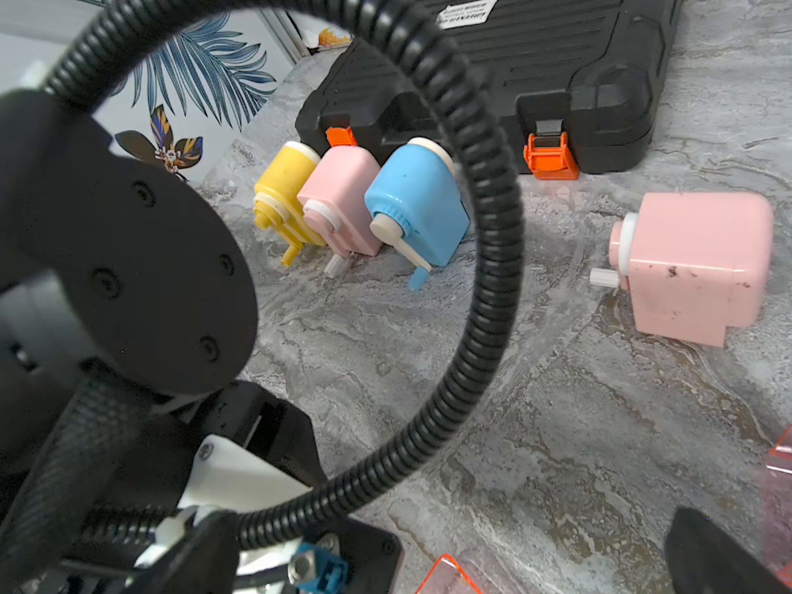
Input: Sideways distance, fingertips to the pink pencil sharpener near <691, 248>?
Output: Roughly 11.8 cm to the right.
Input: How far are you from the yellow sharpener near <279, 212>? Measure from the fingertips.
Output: The fingertips are 38.8 cm from the yellow sharpener near <279, 212>.
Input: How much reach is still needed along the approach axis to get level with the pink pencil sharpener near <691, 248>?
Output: Close to 15.0 cm.
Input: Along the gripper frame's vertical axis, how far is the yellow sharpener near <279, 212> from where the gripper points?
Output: The up/down move of the end effector in its own frame that lines it up with the yellow sharpener near <279, 212> is 4.6 cm down.
